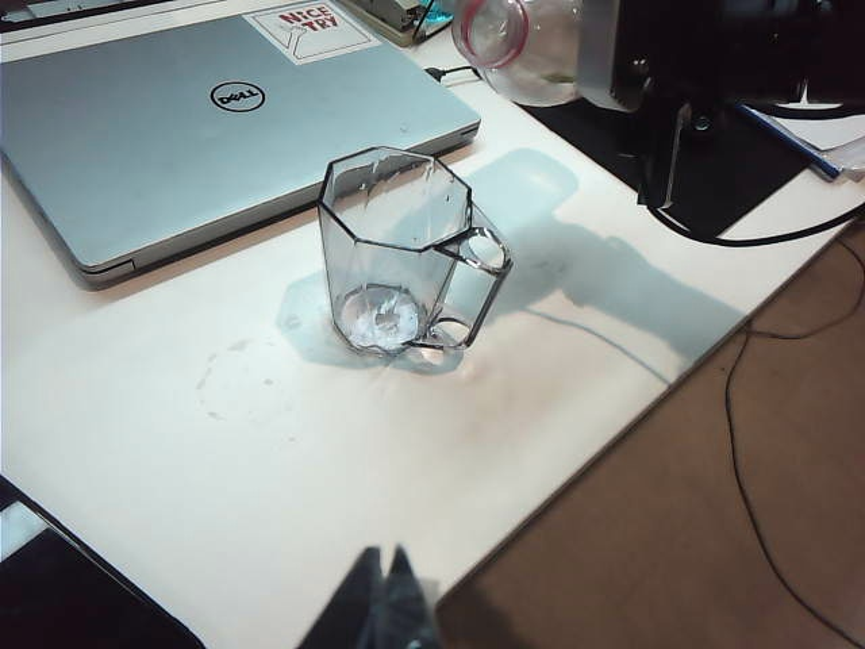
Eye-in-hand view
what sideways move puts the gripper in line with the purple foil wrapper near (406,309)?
I can't spot any purple foil wrapper.
